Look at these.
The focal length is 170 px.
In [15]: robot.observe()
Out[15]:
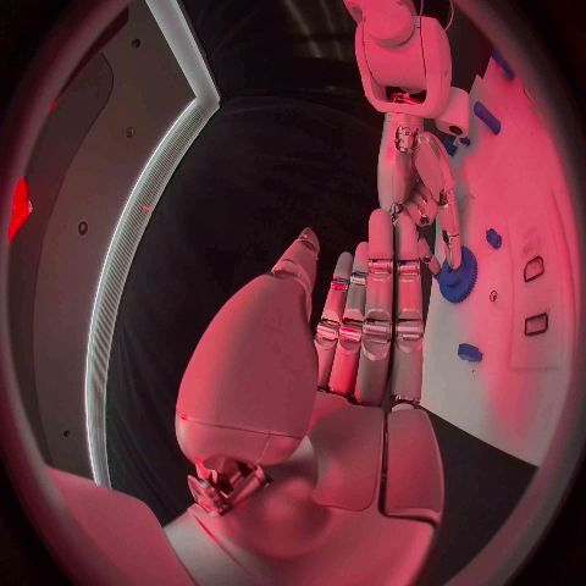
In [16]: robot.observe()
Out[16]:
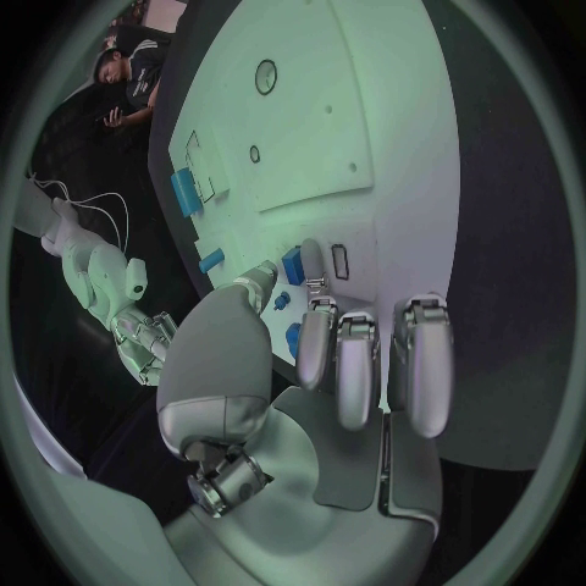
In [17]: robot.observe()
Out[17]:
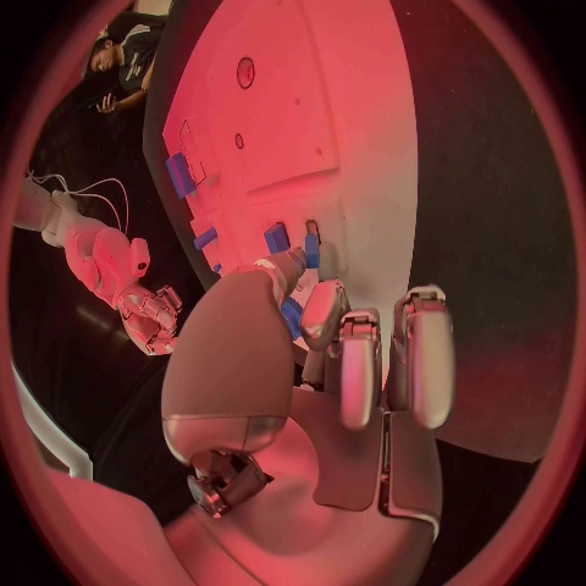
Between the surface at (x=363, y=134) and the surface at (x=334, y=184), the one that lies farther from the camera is the surface at (x=334, y=184).
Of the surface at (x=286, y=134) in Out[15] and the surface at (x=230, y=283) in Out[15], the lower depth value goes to the surface at (x=230, y=283) in Out[15].
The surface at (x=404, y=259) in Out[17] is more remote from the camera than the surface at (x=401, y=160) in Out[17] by 3 centimetres.
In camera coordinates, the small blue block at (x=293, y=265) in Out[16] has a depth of 13 centimetres.
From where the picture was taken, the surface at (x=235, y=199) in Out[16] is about 17 centimetres away.
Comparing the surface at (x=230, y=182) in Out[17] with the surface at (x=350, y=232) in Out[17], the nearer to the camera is the surface at (x=350, y=232) in Out[17].
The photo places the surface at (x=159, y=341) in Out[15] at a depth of 68 centimetres.
